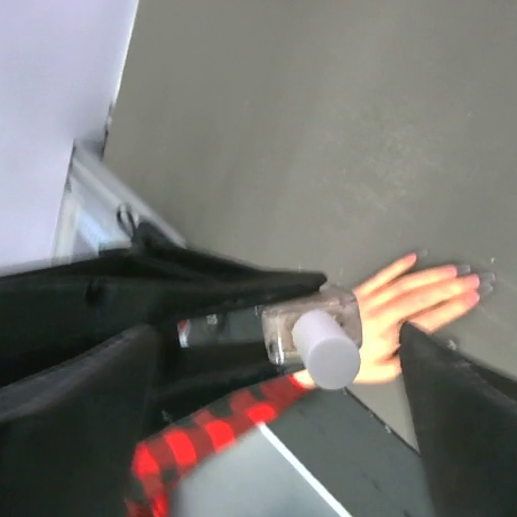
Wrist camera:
Sliding the pale lilac cap seen at (x=326, y=349) straight sideways in the image until it meets the nails seen at (x=487, y=277), which direction would it travel: left or right?
Right.
If you edit the photo so the pale lilac cap seen at (x=326, y=349) and the nails seen at (x=487, y=277) trade places, would the nails seen at (x=487, y=277) then be on the left or right of the pale lilac cap seen at (x=326, y=349)?
Left.
In a depth map where nearer surfaces are rendered brighter, which of the pale lilac cap seen at (x=326, y=349) or the nails seen at (x=487, y=277) would appear brighter?
The pale lilac cap.
If the rule is 'grab the nails seen at (x=487, y=277) unless it is farther from the camera than the pale lilac cap seen at (x=326, y=349)', should the nails seen at (x=487, y=277) be grabbed?
No.
